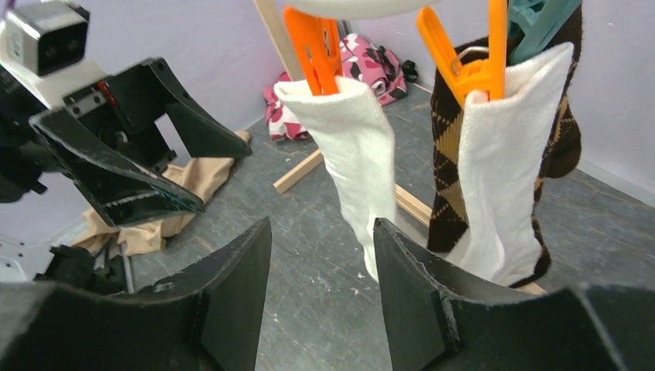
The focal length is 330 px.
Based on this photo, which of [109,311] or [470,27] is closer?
[109,311]

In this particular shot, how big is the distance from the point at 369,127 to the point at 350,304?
37.7 cm

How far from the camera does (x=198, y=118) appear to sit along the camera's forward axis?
31.3cm

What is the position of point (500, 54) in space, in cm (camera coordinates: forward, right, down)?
(13.6, 7.2, -5.4)

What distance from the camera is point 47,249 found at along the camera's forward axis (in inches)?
20.56

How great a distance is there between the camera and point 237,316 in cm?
9.3

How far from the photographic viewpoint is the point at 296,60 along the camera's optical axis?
52.5 cm

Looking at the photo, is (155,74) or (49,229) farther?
(49,229)

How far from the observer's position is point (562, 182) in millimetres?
486

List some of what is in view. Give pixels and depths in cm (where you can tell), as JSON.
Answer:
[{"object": "orange clothespin", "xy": [313, 42], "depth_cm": 15.2}, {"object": "brown argyle sock", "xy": [443, 178]}, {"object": "white sock", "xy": [356, 148], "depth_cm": 17.2}, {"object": "hanger", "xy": [363, 7]}]

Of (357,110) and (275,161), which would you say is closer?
(357,110)

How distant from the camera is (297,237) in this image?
1.900 ft

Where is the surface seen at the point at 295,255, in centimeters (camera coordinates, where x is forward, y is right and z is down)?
(55.9, -5.1, 11.5)

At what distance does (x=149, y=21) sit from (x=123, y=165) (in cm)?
57.8

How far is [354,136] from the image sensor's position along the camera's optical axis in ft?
0.546

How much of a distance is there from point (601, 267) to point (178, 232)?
2.283 ft

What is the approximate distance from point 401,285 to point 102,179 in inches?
9.94

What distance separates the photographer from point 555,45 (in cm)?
15.3
